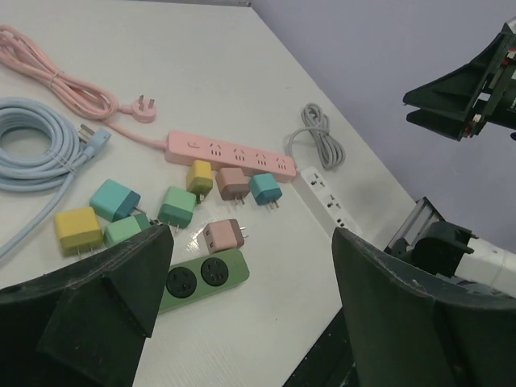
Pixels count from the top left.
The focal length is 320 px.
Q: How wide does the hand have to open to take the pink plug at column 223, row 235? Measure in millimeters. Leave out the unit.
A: 51
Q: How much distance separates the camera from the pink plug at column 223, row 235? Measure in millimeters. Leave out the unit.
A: 428
